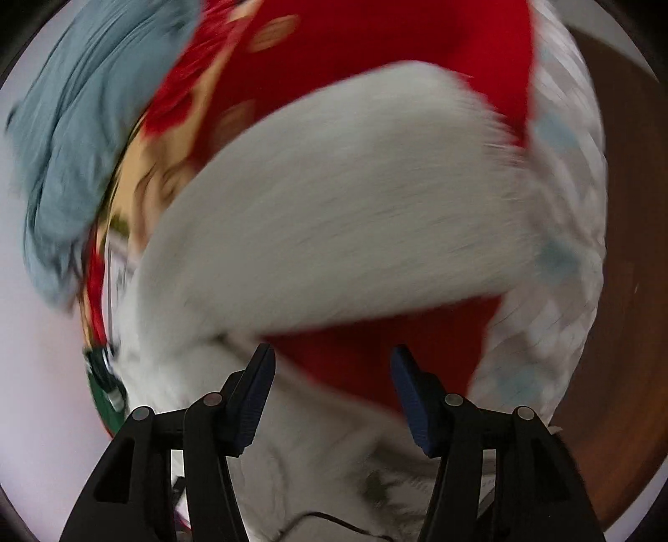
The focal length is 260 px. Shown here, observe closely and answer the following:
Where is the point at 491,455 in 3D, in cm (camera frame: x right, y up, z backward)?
(8.6, -9.1, -9.4)

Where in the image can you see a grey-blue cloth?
[83, 137]

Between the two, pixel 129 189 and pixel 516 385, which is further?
pixel 129 189

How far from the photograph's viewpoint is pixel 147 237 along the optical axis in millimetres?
268

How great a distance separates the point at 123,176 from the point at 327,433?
1.565 feet

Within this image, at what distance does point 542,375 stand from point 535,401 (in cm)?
1.9

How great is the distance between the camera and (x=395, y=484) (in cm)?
12.7

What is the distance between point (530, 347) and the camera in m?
0.11

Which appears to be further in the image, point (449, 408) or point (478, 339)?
point (478, 339)

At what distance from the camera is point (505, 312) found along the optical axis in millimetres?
111

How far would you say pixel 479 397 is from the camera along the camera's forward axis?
119 millimetres

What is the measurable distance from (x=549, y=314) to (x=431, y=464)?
0.366ft

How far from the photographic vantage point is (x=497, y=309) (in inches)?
4.43

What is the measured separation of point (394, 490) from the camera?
0.13 m

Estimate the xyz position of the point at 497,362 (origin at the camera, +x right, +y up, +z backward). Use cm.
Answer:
(9.1, -4.3, -11.5)

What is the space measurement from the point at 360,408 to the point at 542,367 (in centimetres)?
11.1

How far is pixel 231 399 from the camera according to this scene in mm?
72

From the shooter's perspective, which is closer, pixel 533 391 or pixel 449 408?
pixel 449 408
